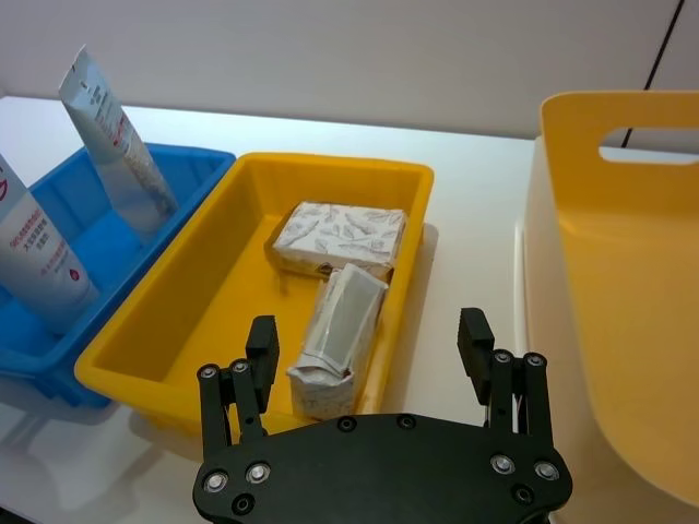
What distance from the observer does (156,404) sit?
223mm

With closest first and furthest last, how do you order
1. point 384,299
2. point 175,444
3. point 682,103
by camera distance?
point 384,299, point 175,444, point 682,103

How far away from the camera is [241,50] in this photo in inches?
20.25

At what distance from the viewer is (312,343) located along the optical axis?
7.66 inches

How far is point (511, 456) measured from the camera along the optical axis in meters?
0.108

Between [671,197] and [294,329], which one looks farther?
[671,197]

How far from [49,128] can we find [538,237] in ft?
2.173

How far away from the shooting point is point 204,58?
0.539 meters

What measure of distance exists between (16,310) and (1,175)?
5.51 inches

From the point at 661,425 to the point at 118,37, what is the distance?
0.695m

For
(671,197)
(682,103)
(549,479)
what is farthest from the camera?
(671,197)

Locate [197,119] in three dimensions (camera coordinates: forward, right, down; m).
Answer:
(0.581, -0.210, -0.193)

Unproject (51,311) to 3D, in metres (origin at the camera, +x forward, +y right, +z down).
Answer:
(0.322, -0.227, 0.038)

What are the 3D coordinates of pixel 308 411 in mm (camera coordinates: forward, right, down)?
(206, -20, 72)

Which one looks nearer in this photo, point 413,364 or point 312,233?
point 413,364

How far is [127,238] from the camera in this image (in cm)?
41.1

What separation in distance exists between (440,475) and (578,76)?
0.432 m

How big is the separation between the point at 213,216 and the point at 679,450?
1.138 ft

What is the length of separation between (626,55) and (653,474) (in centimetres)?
34.7

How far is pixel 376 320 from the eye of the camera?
22.6 centimetres

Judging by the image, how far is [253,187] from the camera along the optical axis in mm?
387

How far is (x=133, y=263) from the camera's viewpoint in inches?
11.81

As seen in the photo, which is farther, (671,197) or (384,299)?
(671,197)
